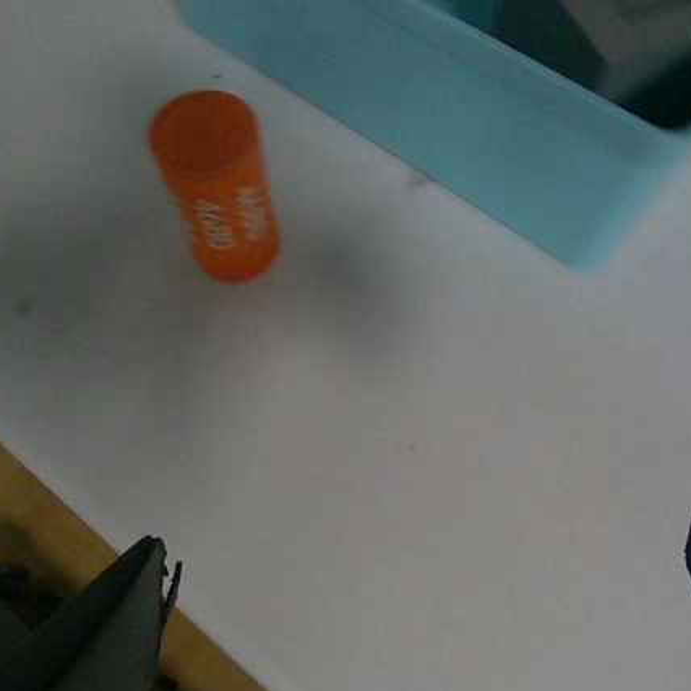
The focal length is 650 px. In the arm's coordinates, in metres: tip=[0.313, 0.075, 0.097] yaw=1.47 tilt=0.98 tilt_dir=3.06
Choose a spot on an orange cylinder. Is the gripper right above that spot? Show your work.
Orange cylinder: at (206, 145)
Where the gripper would land: (374, 648)
Error right in the picture ≈ -0.070 m
Error up in the picture ≈ 0.185 m
Picture right, in the arm's axes = (cos(yaw), sin(yaw)) = (cos(1.47), sin(1.47)) = (0.101, 0.995)
Picture up, in the arm's axes = (-sin(yaw), cos(yaw)) = (-0.995, 0.101)
Move = error right · picture right + error up · picture up = -0.070 · (0.101, 0.995) + 0.185 · (-0.995, 0.101) = (-0.191, -0.051) m
Target = tip + move = (0.313, 0.075) + (-0.191, -0.051) = (0.122, 0.024) m
Distance to move = √((-0.191)² + (-0.051)²) = 0.198 m
Lined up (within 0.02 m)? 0.198 ≥ 0.02, so no
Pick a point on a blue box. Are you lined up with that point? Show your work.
Blue box: at (560, 163)
Where the gripper would land: (374, 648)
Error right in the picture ≈ 0.079 m
Error up in the picture ≈ 0.189 m
Picture right, in the arm's axes = (cos(yaw), sin(yaw)) = (cos(1.47), sin(1.47)) = (0.101, 0.995)
Picture up, in the arm's axes = (-sin(yaw), cos(yaw)) = (-0.995, 0.101)
Move = error right · picture right + error up · picture up = 0.079 · (0.101, 0.995) + 0.189 · (-0.995, 0.101) = (-0.180, 0.098) m
Target = tip + move = (0.313, 0.075) + (-0.180, 0.098) = (0.133, 0.173) m
Distance to move = √((-0.180)² + 0.098²) = 0.205 m
Lined up (within 0.02 m)? 0.205 ≥ 0.02, so no
